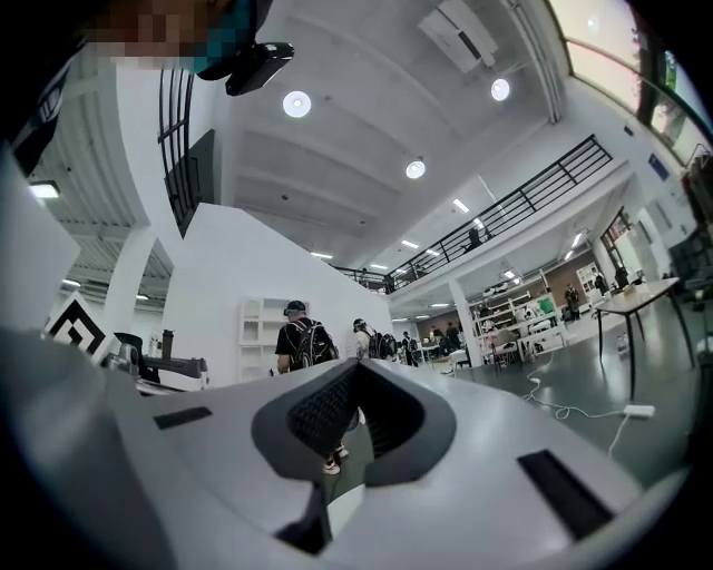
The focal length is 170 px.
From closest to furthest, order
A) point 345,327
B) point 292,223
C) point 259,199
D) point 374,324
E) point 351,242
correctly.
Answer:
1. point 345,327
2. point 374,324
3. point 259,199
4. point 292,223
5. point 351,242

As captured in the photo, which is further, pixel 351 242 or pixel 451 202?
pixel 351 242

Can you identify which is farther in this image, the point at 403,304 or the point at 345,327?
the point at 403,304

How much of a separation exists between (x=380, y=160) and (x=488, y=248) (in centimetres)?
417.6

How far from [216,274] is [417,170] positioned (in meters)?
4.881

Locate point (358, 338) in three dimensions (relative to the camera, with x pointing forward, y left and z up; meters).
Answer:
(2.388, 0.014, -0.854)

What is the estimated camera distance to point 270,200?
18.508 ft

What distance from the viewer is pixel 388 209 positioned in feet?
22.107

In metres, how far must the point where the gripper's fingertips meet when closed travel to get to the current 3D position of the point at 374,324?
3.373

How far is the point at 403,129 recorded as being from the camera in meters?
3.768

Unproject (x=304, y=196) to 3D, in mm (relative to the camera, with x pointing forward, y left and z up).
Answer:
(5764, 2040, 3168)

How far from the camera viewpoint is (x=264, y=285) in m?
2.417

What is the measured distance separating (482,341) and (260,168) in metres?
8.337

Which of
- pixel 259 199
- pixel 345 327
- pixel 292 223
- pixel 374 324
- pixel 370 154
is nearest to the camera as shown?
pixel 345 327

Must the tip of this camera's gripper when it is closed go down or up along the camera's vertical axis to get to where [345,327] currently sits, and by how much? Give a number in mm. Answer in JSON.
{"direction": "down", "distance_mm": 782}

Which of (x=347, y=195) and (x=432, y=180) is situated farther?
(x=347, y=195)

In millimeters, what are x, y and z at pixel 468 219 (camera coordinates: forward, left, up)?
(6602, -4949, 2767)

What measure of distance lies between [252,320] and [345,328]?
153.0cm

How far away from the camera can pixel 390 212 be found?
662.3 centimetres

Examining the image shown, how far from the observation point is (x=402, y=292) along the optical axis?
572.7cm

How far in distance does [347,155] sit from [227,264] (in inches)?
182.90

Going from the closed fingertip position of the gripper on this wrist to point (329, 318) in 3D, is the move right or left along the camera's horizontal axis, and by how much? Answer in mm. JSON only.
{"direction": "left", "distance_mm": 501}

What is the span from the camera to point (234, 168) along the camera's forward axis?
3897 mm

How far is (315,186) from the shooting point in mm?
5458

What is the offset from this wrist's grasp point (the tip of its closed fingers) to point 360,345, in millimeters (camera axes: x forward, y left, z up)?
(2217, -25, -880)

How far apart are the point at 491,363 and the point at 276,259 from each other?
5.461 m

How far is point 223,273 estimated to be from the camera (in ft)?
6.997
